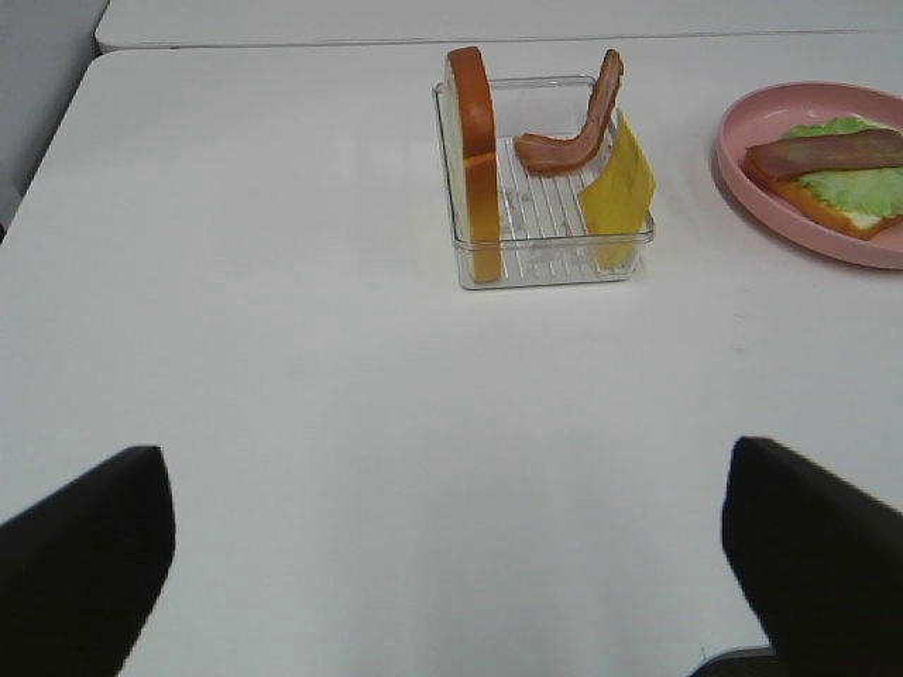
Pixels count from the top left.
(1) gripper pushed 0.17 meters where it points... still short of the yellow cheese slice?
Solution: yes
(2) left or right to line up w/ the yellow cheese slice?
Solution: right
